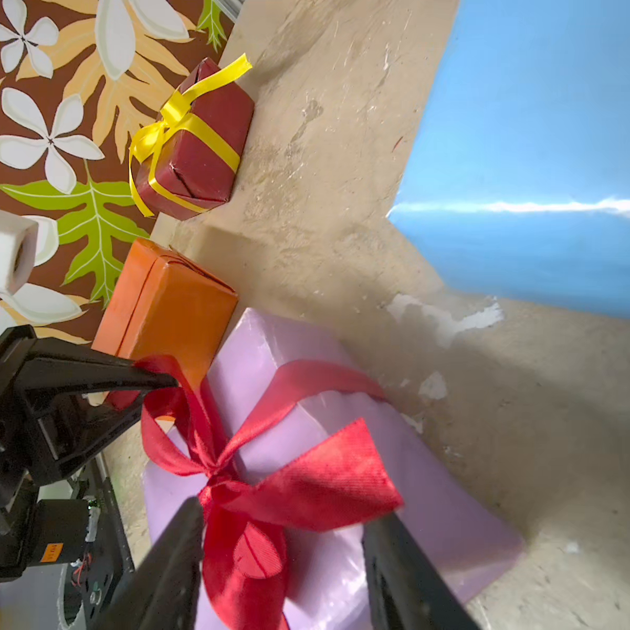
> Are the gripper's fingertips right or left of the dark red box at x=196, y=176 from this viewpoint?
right
> Which way along the image's horizontal axis does the red ribbon at x=333, y=489 need to go to meet the orange box at x=168, y=313? Reply with left or right.
left
> For the dark red box at x=196, y=176 to reach the red ribbon at x=333, y=489, which depth direction relative to the camera is needed: farther or closer?
closer
> Going by the picture alone, is the orange box at x=168, y=313 up or down from the red ribbon at x=333, y=489? One word.
up
> Would a robot that picked up the red ribbon at x=333, y=489 and carried it to the orange box at x=168, y=313 need to move it farther from the camera or closer to the camera?
farther
